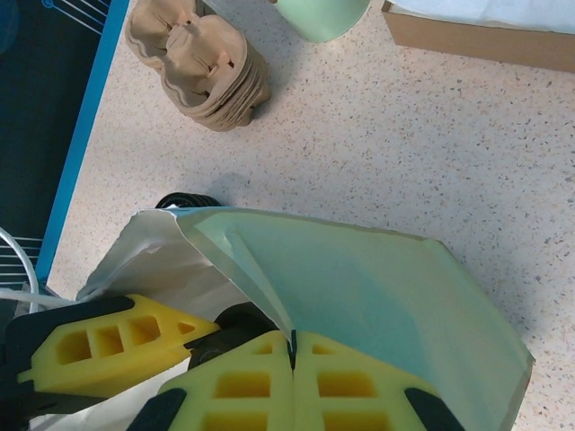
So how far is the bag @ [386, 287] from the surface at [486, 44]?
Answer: 27.9 cm.
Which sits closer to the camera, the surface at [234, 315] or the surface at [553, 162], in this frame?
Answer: The surface at [234, 315].
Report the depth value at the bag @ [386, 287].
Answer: 13.6 cm.
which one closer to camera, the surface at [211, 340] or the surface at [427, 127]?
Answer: The surface at [211, 340].
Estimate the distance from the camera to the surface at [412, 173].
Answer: 34.6 cm.
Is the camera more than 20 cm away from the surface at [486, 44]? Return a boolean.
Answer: True
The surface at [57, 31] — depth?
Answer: 63.3 cm.
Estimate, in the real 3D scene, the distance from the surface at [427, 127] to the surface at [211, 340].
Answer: 30.2 cm.
